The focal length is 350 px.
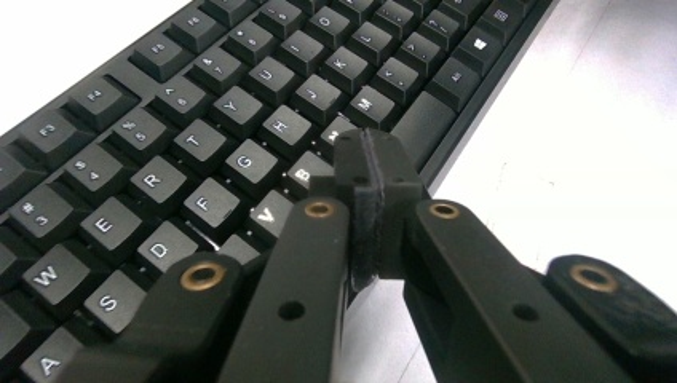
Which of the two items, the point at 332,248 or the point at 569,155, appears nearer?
the point at 332,248

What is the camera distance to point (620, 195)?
150mm

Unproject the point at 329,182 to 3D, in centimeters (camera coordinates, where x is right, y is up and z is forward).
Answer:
(-0.2, 0.2, 9.3)

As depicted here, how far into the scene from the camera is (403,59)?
148 millimetres

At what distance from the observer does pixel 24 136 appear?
4.45 inches

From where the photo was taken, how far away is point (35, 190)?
0.11m

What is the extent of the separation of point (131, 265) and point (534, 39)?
0.702ft

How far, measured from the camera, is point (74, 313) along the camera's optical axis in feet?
0.32

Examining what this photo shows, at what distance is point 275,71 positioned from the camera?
133 millimetres

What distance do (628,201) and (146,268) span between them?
19.0 cm

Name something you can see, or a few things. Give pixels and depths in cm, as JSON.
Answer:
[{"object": "keyboard", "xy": [240, 120], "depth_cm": 12.3}]

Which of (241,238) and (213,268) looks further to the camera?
(241,238)

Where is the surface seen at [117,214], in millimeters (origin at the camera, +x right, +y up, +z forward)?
(-68, -7, 106)

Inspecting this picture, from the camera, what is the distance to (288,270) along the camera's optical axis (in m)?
0.06

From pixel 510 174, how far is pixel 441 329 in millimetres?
102

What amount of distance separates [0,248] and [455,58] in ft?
0.57

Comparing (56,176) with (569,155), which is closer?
(56,176)

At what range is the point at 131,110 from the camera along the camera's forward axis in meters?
0.12
